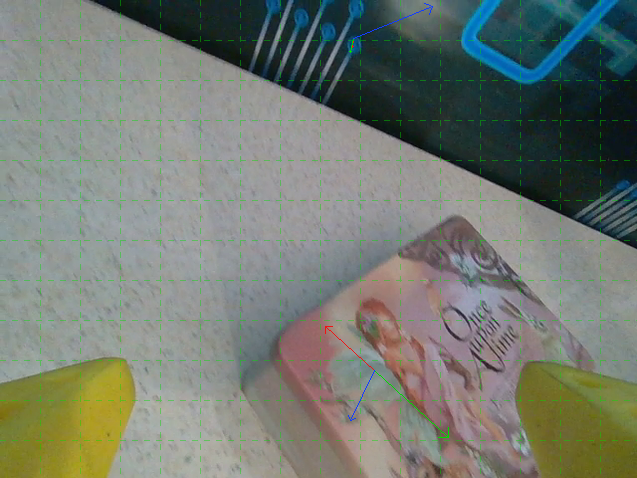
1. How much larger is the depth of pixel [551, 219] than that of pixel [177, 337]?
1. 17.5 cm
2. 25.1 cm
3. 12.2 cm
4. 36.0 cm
4. 36.0 cm
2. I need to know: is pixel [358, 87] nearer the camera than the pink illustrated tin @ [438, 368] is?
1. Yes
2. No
2. No
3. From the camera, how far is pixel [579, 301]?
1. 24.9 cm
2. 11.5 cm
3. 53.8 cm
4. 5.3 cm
3. 53.8 cm
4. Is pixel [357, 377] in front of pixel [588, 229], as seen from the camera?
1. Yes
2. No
1. Yes
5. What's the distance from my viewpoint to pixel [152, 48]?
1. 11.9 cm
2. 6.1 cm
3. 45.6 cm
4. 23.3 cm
3. 45.6 cm
